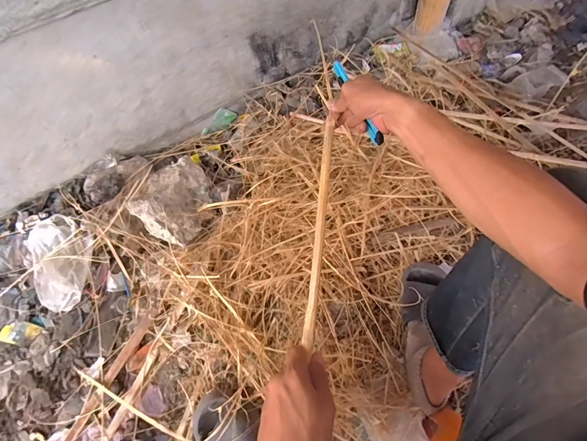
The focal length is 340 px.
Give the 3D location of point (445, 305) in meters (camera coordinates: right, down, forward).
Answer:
(0.268, 0.150, 0.596)

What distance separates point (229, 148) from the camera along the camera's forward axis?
1.037m

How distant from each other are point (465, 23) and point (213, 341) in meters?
1.322

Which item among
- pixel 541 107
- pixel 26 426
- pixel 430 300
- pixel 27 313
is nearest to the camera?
pixel 430 300

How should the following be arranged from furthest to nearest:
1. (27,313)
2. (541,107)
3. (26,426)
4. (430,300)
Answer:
(541,107) > (27,313) > (26,426) > (430,300)

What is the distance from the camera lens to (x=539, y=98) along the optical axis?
101.8cm

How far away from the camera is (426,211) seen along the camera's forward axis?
2.843ft

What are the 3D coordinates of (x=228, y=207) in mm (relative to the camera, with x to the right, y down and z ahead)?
(-174, -36, 911)

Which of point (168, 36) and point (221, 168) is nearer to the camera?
point (168, 36)

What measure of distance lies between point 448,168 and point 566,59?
1.068m

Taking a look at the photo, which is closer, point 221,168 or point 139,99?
point 139,99

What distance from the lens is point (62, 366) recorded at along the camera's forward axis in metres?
0.790

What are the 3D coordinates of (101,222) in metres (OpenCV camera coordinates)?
(-0.510, 0.005, 0.902)

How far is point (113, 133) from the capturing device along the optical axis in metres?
0.932

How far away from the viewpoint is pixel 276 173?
97.9 centimetres

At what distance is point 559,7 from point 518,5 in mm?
128

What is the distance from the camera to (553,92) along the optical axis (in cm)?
101.8

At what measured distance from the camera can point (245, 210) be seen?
88.4cm

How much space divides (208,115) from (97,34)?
1.203 feet

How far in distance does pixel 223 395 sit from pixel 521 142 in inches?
38.81

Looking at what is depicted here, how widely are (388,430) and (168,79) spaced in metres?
0.977

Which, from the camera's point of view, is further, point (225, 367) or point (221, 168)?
point (221, 168)

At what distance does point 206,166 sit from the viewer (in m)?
1.023
